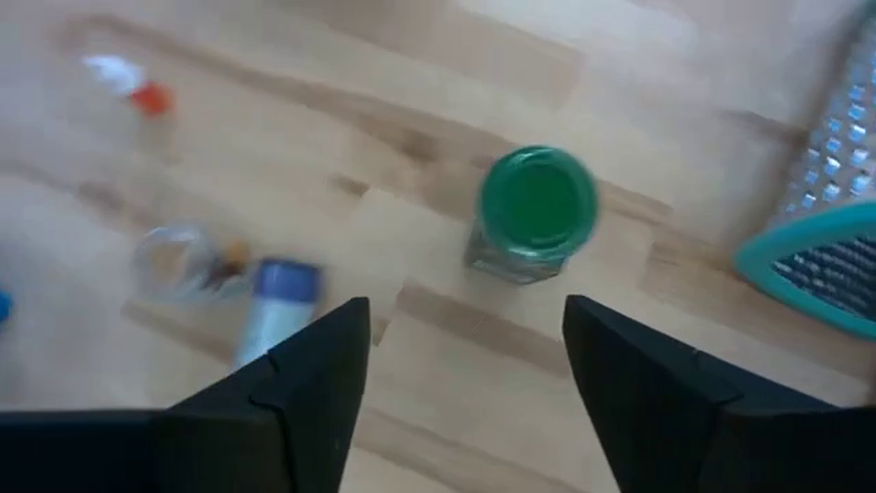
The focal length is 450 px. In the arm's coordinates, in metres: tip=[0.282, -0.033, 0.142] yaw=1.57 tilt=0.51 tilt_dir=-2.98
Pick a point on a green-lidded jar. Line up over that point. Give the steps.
Green-lidded jar: at (537, 206)
Spot straight below the gripper: (477, 314)
Error right in the picture ≈ 0.022 m
Error up in the picture ≈ 0.040 m
Picture right, in the arm's axes = (cos(yaw), sin(yaw)) = (cos(1.57), sin(1.57)) = (0.001, 1.000)
Picture up, in the arm's axes = (-sin(yaw), cos(yaw)) = (-1.000, 0.001)
Move = error right × picture right + error up × picture up = 0.022 × (0.001, 1.000) + 0.040 × (-1.000, 0.001) = (-0.040, 0.022) m
New position = tip + move = (0.282, -0.033) + (-0.040, 0.022) = (0.242, -0.011) m
Length of the move = √((-0.040)² + 0.022²) = 0.046 m
Lined up before moving (within 0.02 m)? 0.046 ≥ 0.02, so no
